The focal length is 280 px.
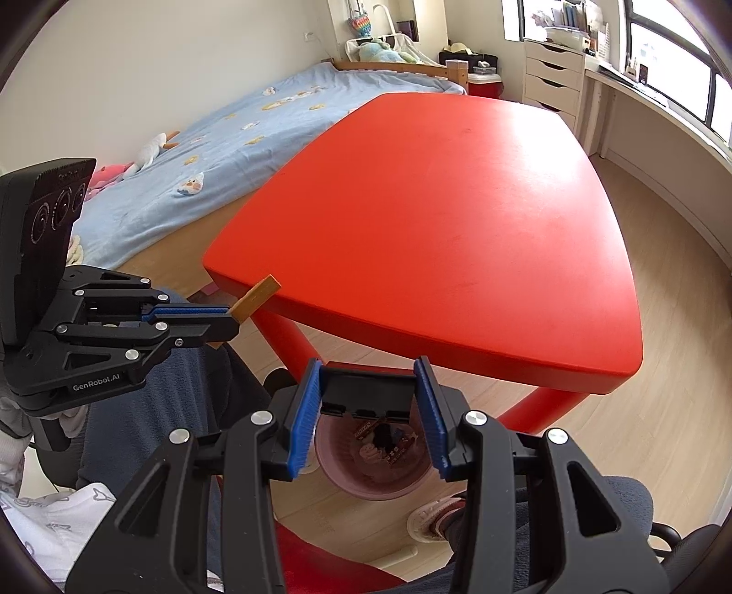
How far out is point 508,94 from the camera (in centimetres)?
155.4

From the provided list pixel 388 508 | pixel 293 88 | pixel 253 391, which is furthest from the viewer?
pixel 293 88

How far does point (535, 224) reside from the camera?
268mm

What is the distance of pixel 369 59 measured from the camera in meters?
1.179

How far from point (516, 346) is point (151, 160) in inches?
67.93

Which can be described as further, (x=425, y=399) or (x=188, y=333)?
(x=188, y=333)

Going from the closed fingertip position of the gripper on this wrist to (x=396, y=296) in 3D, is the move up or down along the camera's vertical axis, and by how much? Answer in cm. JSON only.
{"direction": "up", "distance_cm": 3.6}

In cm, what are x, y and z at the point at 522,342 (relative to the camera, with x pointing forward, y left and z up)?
(19.5, -12.3, -3.6)

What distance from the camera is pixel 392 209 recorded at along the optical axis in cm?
31.6

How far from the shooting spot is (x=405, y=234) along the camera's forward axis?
0.938 feet

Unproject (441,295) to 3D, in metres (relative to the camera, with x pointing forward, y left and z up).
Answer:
(0.234, -0.064, 0.000)

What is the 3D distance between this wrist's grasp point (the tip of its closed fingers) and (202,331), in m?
0.094

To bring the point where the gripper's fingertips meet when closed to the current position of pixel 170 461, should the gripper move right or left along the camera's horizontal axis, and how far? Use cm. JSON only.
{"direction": "left", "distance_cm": 5.5}

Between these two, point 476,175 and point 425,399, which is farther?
point 476,175

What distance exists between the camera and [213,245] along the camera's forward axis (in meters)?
0.337

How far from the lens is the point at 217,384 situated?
12.31 inches

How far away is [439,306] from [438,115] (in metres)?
0.487

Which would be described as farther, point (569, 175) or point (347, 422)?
point (347, 422)

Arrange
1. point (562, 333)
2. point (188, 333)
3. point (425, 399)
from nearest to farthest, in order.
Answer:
point (425, 399) → point (188, 333) → point (562, 333)

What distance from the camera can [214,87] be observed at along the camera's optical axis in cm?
114.8

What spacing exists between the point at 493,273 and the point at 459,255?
3.9cm

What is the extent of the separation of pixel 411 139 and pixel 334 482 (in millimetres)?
581

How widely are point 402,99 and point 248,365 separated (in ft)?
2.847

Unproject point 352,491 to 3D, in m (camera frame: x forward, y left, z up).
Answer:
(0.356, 0.022, -0.300)

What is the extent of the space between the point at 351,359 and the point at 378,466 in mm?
289

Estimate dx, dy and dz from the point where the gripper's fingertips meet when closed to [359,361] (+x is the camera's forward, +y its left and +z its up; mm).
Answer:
(588, 19, -133)

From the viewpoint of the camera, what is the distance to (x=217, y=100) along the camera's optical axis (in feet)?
3.986
